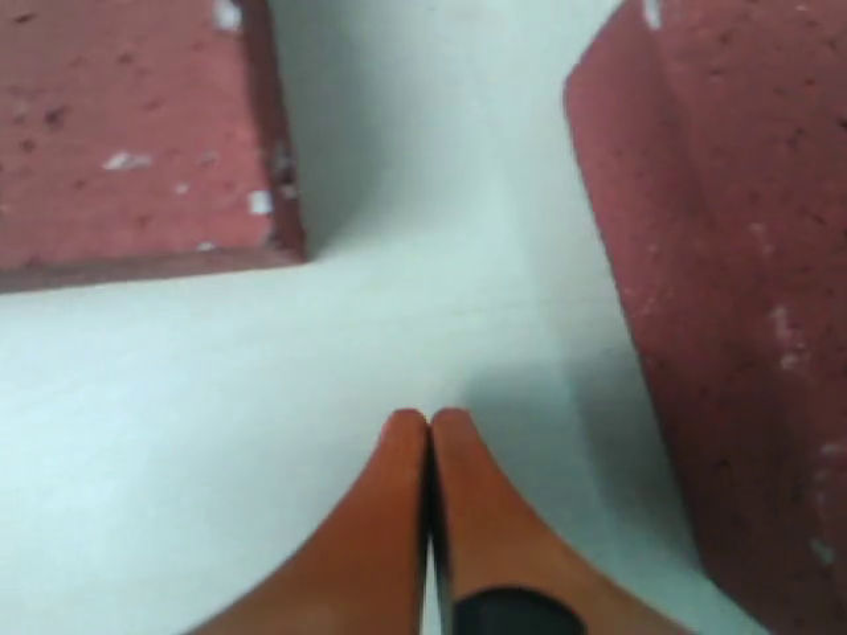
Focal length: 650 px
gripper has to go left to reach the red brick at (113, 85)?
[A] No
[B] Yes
B

